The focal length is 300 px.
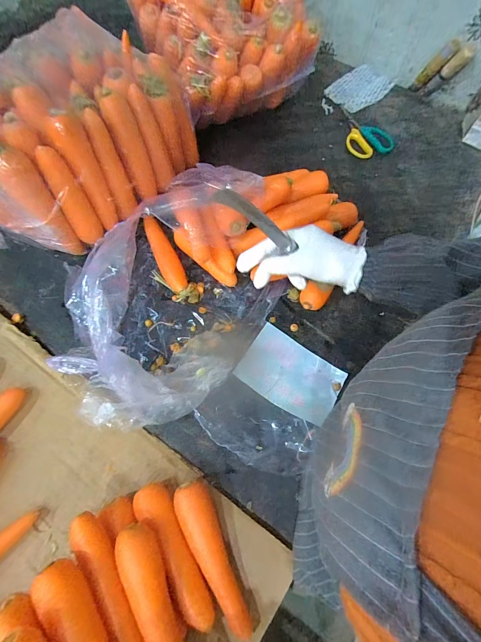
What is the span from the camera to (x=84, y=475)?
0.392 m

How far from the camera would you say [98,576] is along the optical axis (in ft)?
0.980

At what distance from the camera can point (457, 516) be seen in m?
0.138

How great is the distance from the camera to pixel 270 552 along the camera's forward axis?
358 millimetres

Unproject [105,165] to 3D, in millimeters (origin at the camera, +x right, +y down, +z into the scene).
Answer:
(-189, -218, 425)

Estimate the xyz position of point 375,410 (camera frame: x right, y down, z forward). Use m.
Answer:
(0.089, 0.059, 0.199)

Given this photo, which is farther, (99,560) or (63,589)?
(99,560)

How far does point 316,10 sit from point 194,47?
0.364 m

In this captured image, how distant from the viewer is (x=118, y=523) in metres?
0.336

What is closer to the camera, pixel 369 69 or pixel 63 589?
pixel 63 589

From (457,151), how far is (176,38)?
1.795 ft

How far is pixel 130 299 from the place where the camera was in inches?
19.30

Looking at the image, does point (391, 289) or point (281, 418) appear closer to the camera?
point (391, 289)

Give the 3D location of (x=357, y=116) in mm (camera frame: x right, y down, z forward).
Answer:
(242, -423, 623)

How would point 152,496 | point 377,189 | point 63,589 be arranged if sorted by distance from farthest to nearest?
point 377,189, point 152,496, point 63,589

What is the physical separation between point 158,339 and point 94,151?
272mm

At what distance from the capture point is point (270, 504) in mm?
384

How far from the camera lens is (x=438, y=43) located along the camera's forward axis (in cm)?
54.6

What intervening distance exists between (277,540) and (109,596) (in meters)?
0.186

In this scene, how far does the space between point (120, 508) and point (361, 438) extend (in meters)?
0.303

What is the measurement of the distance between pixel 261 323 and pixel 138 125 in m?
0.340

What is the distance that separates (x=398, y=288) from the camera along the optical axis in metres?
0.330

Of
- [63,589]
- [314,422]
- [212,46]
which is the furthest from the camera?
[212,46]
